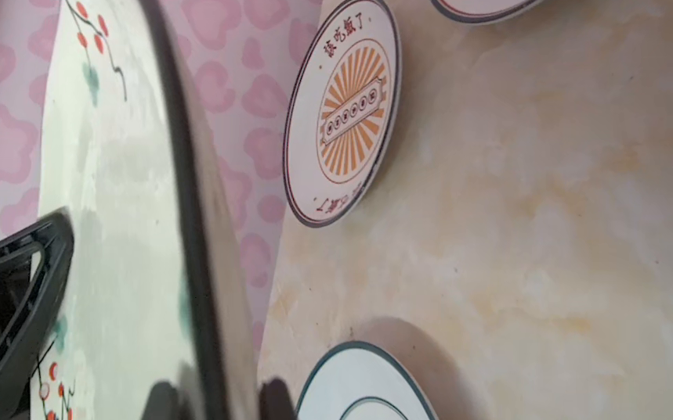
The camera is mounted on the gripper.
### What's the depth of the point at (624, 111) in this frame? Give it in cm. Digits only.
27.1

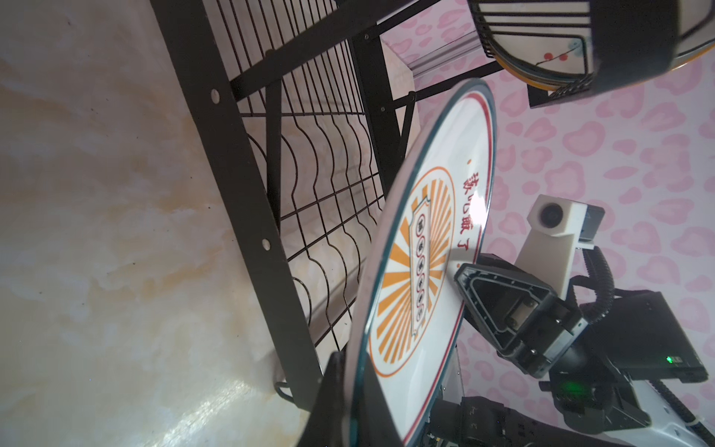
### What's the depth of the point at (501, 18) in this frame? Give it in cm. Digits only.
18.7

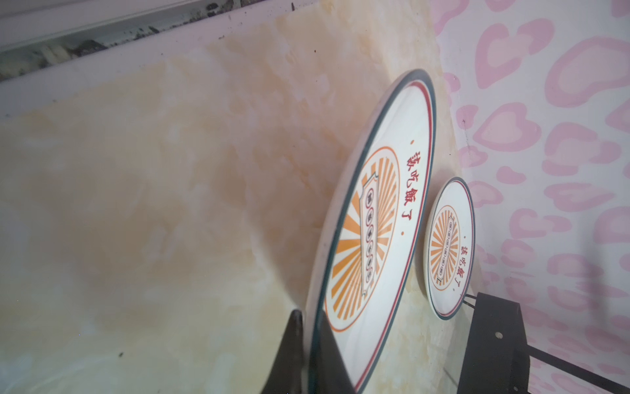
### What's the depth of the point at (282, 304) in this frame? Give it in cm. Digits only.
14.8

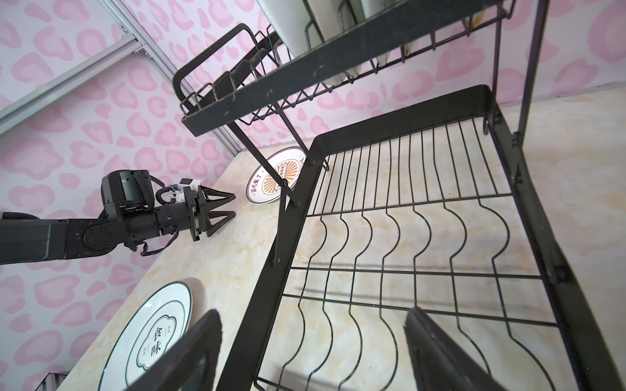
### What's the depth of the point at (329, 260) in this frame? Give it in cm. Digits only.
32.4

